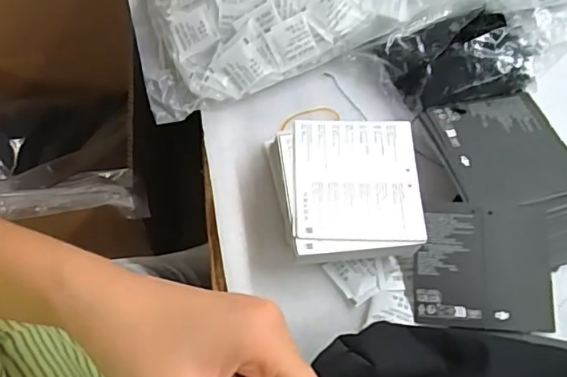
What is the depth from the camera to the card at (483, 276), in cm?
39.0
